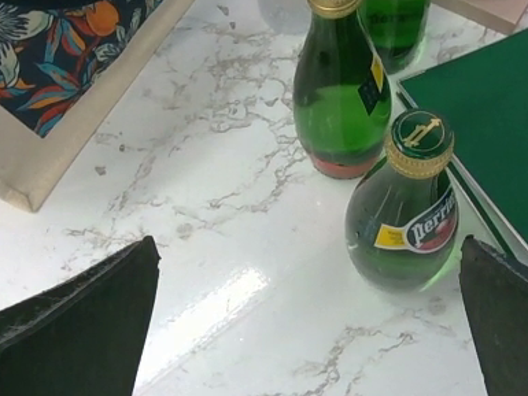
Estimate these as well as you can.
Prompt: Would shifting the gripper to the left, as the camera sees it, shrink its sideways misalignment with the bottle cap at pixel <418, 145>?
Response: no

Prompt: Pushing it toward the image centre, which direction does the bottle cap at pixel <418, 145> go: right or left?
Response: left

